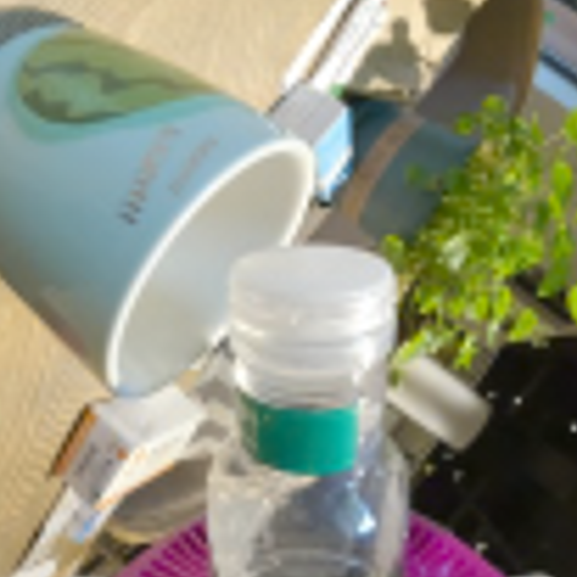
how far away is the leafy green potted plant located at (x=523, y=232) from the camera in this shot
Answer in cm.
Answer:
About 41.1 centimeters.
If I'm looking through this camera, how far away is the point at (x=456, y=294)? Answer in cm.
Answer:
Maybe 40.9 centimeters.
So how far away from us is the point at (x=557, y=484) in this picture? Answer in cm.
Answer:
Looks like 350.1 centimeters.
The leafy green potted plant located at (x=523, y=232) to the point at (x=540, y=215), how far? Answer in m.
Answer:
Close to 0.024 meters.
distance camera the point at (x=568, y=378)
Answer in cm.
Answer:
I'd estimate 402.0 centimeters.
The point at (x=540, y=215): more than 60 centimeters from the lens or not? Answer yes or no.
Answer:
No.
